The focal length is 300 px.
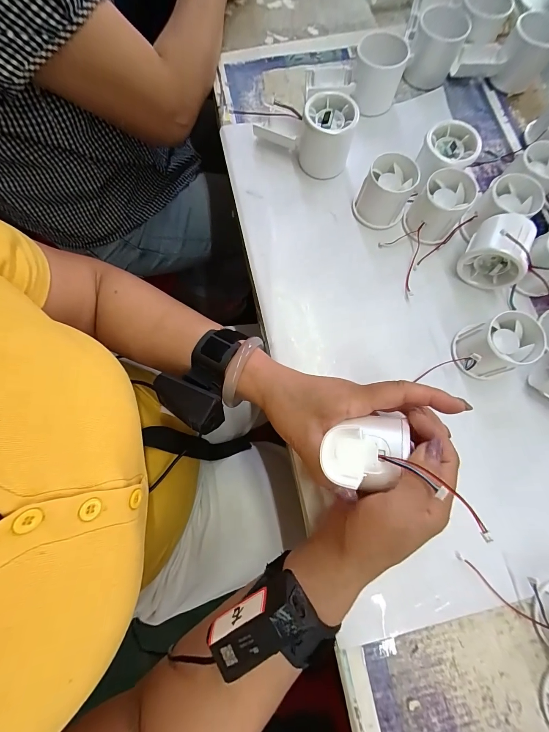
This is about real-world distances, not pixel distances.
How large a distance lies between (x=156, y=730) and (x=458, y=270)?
46.3 centimetres

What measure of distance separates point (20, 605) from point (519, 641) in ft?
1.207

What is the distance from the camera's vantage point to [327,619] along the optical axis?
0.206 meters

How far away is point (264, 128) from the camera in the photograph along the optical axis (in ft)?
1.144

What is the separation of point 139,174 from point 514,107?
53.8 cm

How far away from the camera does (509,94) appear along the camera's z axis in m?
0.400

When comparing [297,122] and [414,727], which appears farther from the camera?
[297,122]

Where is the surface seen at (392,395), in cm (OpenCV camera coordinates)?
(8.7, 2.2, 22.0)

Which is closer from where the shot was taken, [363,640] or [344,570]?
[344,570]

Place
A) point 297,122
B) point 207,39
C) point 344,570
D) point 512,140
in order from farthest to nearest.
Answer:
point 207,39, point 512,140, point 297,122, point 344,570

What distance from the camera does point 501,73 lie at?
39.1cm

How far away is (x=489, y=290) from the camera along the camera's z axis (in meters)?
0.324

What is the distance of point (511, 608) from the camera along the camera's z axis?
257 mm

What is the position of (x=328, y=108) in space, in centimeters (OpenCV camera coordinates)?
(5.8, -27.5, 31.9)

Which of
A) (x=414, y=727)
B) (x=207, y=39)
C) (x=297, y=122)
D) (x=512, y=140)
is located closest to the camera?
(x=414, y=727)

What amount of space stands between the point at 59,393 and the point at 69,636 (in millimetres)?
132

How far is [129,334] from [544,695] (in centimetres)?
46.3

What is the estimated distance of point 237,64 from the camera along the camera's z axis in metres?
0.405

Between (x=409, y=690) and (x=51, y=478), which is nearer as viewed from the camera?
(x=51, y=478)

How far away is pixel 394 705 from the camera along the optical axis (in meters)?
0.242

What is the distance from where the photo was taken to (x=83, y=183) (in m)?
0.431

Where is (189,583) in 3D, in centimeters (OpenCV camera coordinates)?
(-10.1, 25.8, 35.4)

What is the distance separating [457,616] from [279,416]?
235 mm
